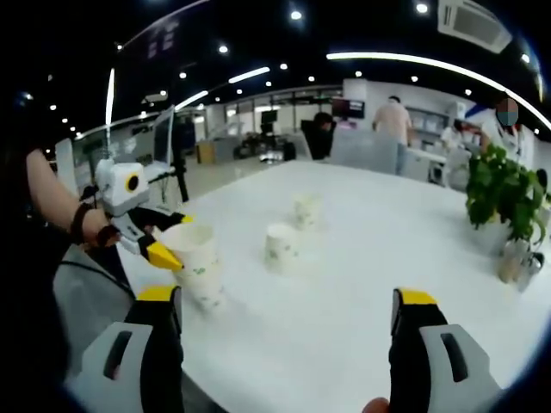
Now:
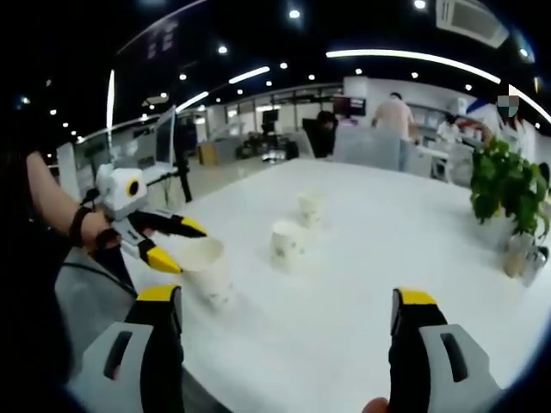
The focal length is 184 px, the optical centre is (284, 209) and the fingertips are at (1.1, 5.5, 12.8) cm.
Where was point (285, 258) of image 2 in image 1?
[278, 260]
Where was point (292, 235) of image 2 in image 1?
[286, 238]
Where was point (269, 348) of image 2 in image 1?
[261, 349]
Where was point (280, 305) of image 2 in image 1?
[273, 306]
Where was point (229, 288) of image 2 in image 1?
[220, 292]
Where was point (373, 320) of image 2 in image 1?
[367, 322]
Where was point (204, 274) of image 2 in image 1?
[196, 276]
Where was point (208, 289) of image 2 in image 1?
[199, 292]
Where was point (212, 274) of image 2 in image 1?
[204, 277]
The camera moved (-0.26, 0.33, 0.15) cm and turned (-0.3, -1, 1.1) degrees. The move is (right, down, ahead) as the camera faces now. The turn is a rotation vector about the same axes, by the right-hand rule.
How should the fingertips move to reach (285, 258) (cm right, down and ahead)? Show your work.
In image 1: (278, 260)
Lens distortion: small
Corrected for the turn = (278, 260) rotated by (0.3, 1, -1.1) degrees = (282, 259)
Disparity in x = 282 - 285 = -3 px, too small to triangulate
Depth by eye ~ 31.9 cm
Right of the camera ~ 0.1 cm
Down from the camera ~ 8.7 cm
Offset = (right, down, depth) - fingertips = (0.1, 8.7, 31.9) - (1.1, 5.5, 12.8) = (-1.0, 3.2, 19.1) cm
Between the fingers? no
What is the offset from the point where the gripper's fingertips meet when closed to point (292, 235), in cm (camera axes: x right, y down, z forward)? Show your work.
In image 1: (286, 238)
Lens distortion: small
Corrected for the turn = (286, 238) rotated by (0.3, 1, -1.1) degrees = (290, 237)
Disparity in x = 290 - 292 = -2 px, too small to triangulate
Depth by eye ~ 30.3 cm
Right of the camera = (x - centre x) * depth / focal length = (292 - 284) * 30.3 / 184 = 1.3 cm
Down from the camera = (y - centre y) * depth / focal length = (235 - 209) * 30.3 / 184 = 4.3 cm
Offset = (right, down, depth) - fingertips = (1.3, 4.3, 30.3) - (1.1, 5.5, 12.8) = (0.2, -1.2, 17.5) cm
Between the fingers? no
